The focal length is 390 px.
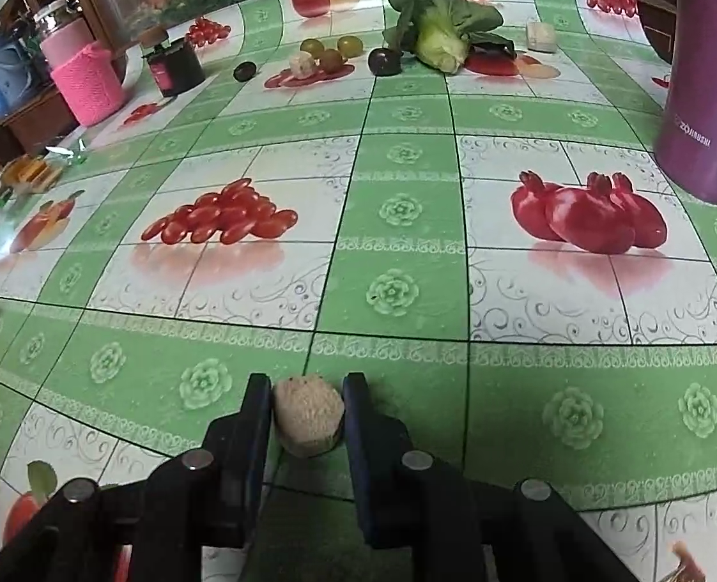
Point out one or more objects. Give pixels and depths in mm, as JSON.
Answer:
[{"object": "green fruit-print tablecloth", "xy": [398, 225], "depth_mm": 178}, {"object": "dark jar", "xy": [174, 66], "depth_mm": 353}, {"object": "pink-sleeved jar", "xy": [85, 72], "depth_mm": 343}, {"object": "dark plum", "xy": [383, 61], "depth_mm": 288}, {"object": "pale cube", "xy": [542, 37], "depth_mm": 291}, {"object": "leafy vegetable", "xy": [443, 27], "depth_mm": 271}]

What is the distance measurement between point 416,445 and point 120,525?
0.088 meters

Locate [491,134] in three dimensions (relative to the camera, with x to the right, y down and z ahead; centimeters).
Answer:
(8.4, -9.4, 21.8)

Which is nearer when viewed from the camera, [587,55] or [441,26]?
[441,26]

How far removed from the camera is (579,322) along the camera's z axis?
13.3 cm

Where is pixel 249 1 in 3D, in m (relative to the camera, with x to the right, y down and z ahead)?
(-0.133, -0.396, 0.415)

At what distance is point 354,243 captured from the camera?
0.175 m

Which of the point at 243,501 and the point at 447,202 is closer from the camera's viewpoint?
the point at 243,501

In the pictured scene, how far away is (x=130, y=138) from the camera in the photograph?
32.0cm

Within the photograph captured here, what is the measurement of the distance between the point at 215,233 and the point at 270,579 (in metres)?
0.163

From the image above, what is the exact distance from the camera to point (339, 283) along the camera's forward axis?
0.529 feet

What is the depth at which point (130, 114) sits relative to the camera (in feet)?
1.245

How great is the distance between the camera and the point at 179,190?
230mm

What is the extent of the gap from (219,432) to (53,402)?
12.5 centimetres

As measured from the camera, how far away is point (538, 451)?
10.8 cm

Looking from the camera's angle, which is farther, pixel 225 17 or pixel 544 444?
pixel 225 17

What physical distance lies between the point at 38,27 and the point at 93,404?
49.6 centimetres

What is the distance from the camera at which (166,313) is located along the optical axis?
0.542 ft
